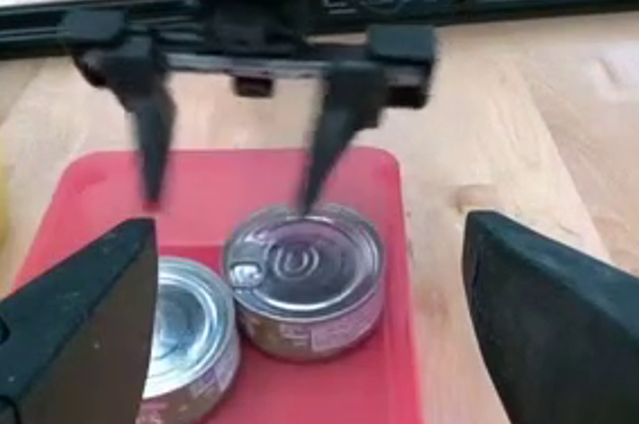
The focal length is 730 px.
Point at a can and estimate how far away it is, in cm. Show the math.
Pixel: (301, 271)
Edge pixels: (233, 289), (384, 277)
Size in the image = √((384 − 233)² + (289 − 277)²) = 151 px
Real size ≈ 7.6 cm
Depth = focal length × real size ÷ size in the image = 730 × 7.6 ÷ 151 = 36.7 cm
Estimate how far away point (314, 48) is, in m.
0.359
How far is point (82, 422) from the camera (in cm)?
7.3
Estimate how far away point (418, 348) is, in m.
0.369
